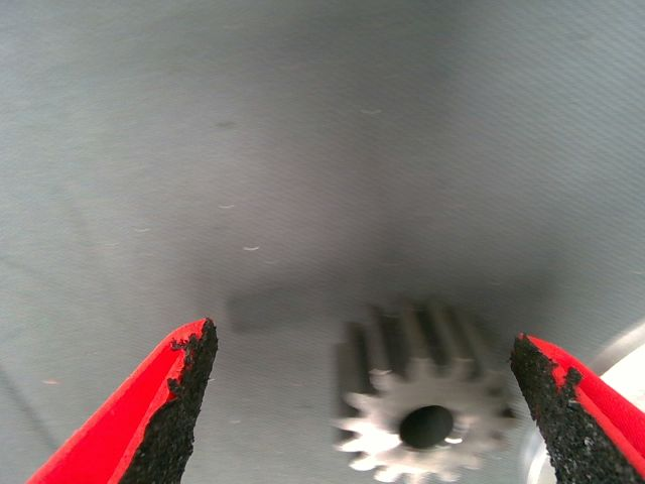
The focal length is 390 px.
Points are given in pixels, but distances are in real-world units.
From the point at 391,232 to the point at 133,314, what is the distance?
7.0 cm

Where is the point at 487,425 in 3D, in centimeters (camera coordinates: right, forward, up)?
(3.6, 8.8, -4.1)

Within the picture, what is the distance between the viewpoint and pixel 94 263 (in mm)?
96

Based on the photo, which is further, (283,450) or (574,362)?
(283,450)

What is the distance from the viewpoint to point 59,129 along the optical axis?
8.1 centimetres

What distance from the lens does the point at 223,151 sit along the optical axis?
0.084 m

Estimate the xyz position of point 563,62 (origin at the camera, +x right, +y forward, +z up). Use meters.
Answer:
(0.048, 0.079, 0.038)

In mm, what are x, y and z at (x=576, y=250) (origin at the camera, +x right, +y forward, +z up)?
(63, 98, -1)

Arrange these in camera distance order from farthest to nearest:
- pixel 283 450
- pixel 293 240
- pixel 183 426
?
1. pixel 283 450
2. pixel 293 240
3. pixel 183 426

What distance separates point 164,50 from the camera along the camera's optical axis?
0.076 metres

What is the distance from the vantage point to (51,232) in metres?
0.092

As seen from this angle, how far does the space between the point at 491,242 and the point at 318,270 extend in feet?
0.141

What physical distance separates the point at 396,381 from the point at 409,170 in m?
0.046

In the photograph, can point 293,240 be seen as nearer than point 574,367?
No

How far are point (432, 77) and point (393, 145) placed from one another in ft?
0.051

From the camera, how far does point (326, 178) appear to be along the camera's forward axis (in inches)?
3.45

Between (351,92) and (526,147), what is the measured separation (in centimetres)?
4.1

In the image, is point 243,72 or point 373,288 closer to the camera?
point 243,72

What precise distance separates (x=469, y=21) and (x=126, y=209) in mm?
83

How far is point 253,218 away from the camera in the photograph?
0.091 meters

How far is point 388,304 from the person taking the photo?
103mm

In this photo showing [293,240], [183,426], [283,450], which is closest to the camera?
[183,426]

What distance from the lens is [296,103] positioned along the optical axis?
0.264 feet
